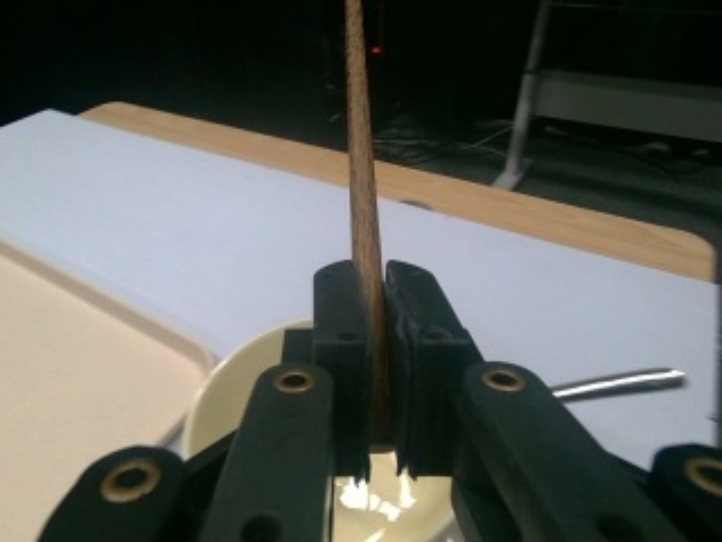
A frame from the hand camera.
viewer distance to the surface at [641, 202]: 1.65 m
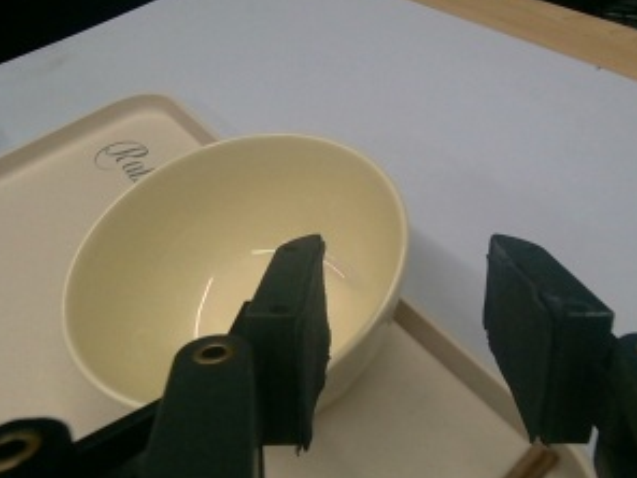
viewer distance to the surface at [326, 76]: 0.35 m
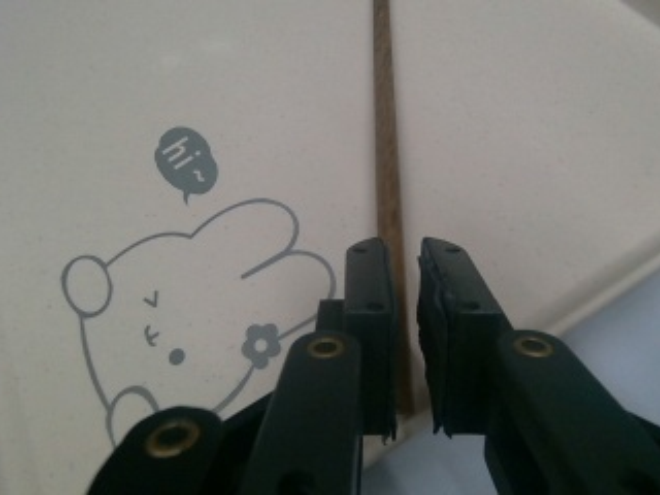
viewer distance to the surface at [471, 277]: 0.08 m
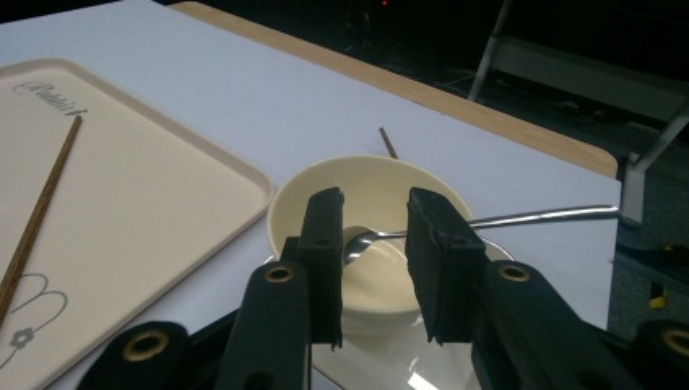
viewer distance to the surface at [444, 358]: 0.22 m
